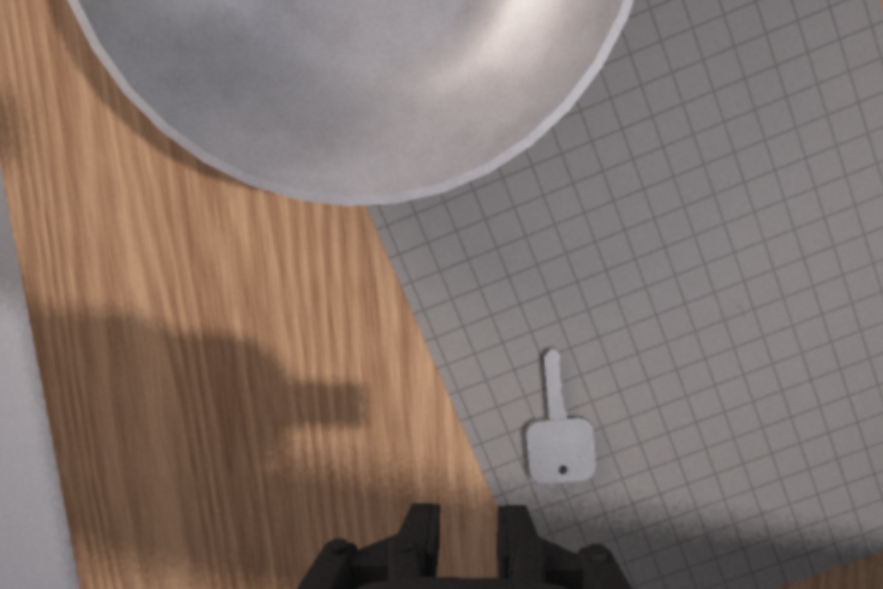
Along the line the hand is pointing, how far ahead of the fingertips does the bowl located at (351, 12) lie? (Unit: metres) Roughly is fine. Around 0.09 m to go.
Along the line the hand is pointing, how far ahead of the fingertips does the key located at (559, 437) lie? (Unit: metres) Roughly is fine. Around 0.09 m to go.
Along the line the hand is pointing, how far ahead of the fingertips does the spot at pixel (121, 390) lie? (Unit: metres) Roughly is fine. Around 0.10 m to go.
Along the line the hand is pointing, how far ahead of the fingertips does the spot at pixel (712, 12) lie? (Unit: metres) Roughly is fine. Around 0.09 m to go.
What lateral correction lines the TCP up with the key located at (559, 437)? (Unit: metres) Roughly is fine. From here, 0.04 m to the right.
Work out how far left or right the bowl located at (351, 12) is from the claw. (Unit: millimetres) It comes to 43 mm to the left.
